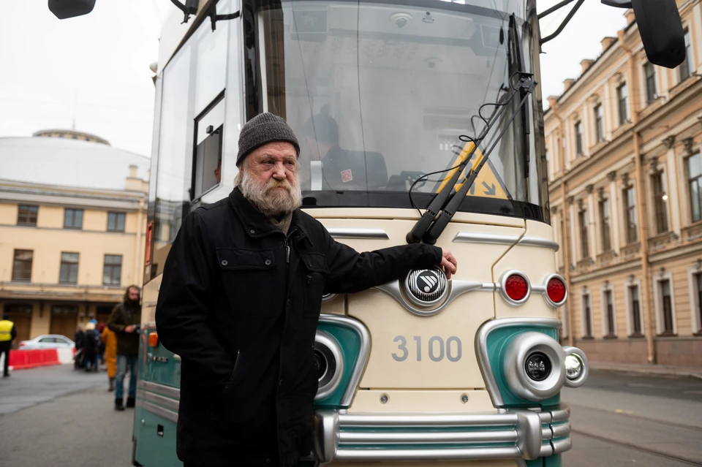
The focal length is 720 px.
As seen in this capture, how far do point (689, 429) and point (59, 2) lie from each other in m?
7.92

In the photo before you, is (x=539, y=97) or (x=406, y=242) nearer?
(x=406, y=242)

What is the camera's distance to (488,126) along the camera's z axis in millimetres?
3383

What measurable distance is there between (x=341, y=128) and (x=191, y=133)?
4.17 feet

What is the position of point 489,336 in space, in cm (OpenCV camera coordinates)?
(59, 44, 306)

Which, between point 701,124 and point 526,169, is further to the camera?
point 701,124

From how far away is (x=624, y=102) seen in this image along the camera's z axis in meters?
29.8

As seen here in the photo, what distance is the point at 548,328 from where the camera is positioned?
3199 mm

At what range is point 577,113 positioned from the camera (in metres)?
34.8

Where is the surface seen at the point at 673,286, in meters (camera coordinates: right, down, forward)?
(11.45, 1.87, 25.61)

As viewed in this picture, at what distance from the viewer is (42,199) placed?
4881cm

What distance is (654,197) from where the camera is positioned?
27.4m

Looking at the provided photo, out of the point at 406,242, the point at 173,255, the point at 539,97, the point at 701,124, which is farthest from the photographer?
the point at 701,124

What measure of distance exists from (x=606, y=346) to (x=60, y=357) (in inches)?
964

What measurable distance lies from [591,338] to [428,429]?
32689 mm

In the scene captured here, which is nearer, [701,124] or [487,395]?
[487,395]

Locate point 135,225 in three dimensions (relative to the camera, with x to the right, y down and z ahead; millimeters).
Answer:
(-15131, -565, 50750)

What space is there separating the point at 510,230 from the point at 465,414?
0.87 metres

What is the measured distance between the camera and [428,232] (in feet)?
10.1

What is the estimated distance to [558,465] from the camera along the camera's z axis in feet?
10.2

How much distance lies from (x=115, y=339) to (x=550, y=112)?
102 ft

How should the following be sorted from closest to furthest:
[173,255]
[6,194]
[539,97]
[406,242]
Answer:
[173,255] < [406,242] < [539,97] < [6,194]

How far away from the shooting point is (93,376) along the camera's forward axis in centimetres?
2039
